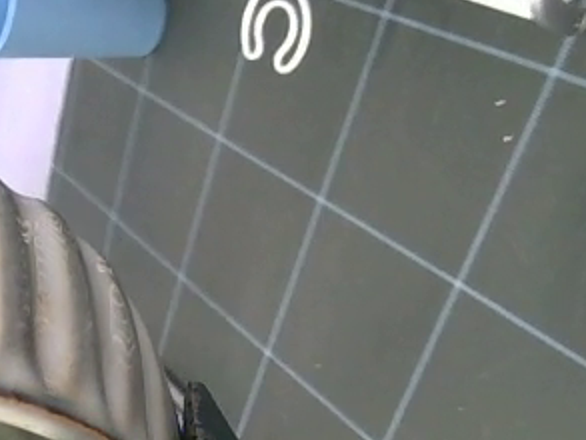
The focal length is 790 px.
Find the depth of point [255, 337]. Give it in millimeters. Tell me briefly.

Depth: 520 millimetres.

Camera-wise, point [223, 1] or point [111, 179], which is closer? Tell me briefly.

Looks like point [223, 1].

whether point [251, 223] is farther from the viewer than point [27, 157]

nope

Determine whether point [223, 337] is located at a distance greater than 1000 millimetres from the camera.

nope

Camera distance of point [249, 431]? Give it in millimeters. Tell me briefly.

About 527 millimetres.

